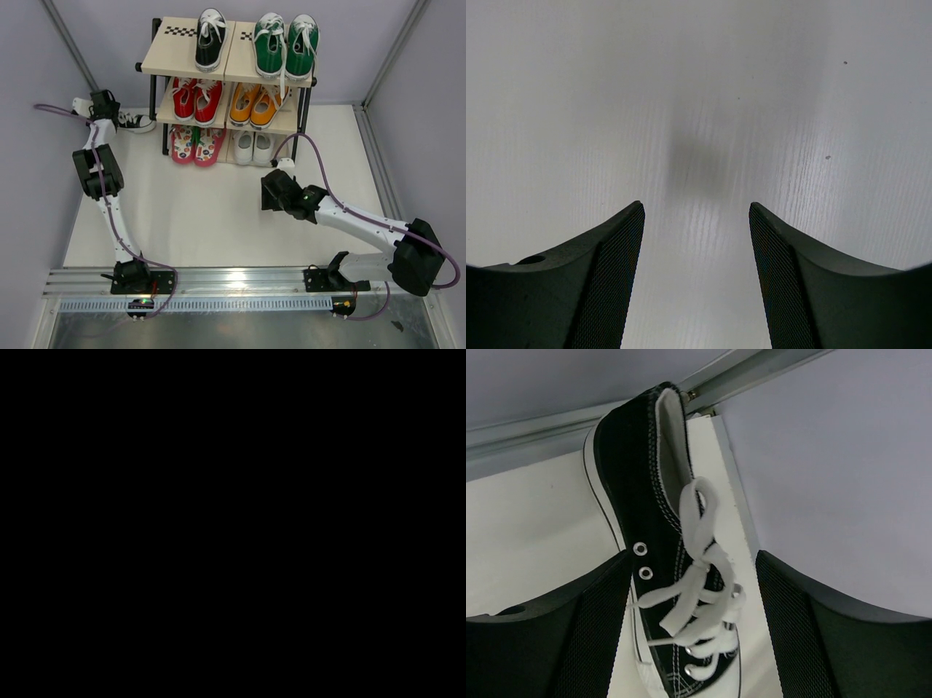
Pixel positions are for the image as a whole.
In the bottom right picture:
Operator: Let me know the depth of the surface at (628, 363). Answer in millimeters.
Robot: 175 mm
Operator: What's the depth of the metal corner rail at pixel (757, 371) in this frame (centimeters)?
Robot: 22.9 cm
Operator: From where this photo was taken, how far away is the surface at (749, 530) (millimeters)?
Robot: 308 mm
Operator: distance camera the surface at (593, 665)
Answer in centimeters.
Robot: 9.7 cm
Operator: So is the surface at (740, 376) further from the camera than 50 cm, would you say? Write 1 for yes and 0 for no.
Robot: 0
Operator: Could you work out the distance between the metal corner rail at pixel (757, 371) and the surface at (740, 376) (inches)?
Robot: 0.6 in
